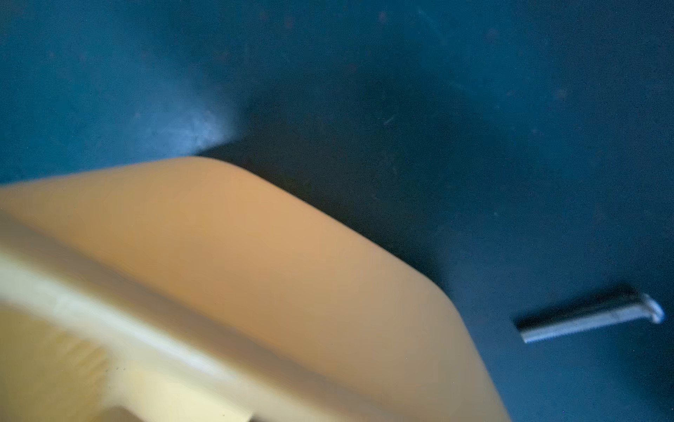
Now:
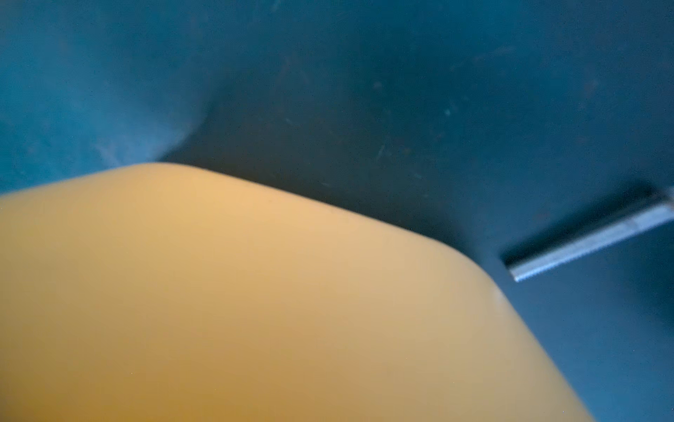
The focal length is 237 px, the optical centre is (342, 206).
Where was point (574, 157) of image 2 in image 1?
[578, 258]
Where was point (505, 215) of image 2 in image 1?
[522, 290]
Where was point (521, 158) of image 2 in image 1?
[540, 252]
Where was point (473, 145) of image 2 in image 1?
[506, 237]
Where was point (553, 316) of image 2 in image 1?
[547, 374]
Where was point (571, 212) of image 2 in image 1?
[571, 297]
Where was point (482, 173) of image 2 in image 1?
[510, 258]
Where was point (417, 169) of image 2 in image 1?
[461, 246]
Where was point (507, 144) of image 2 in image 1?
[532, 241]
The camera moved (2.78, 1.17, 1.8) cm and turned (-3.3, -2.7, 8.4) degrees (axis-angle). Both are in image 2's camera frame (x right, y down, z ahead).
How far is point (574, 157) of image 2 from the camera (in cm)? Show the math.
Match in image 1: (578, 258)
Lens distortion: small
Without the rotation = (578, 258) rotated by (3.3, 2.7, -8.4) degrees = (604, 209)
Disparity in y = 209 - 157 = 52 px
Pixels from centre = 209 - 206 = 3 px
Depth = (focal length · move down - pixels from centre · move ahead) / disparity = (237 · 1.17 - 3 · 1.8) / 52 = (277.29 - 5.4) / 52 = 271.89 / 52 = 5.2 cm
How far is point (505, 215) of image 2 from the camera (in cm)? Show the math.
Match in image 1: (522, 290)
Lens distortion: small
Without the rotation = (522, 290) rotated by (3.3, 2.7, -8.4) degrees = (547, 250)
Disparity in x = 547 - 505 = 42 px
Pixels from centre = 547 - 342 = 205 px
Depth = (focal length · move right - pixels from centre · move ahead) / disparity = (237 · 2.78 - 205 · 1.8) / 42 = (658.86 - 369) / 42 = 289.86 / 42 = 6.9 cm
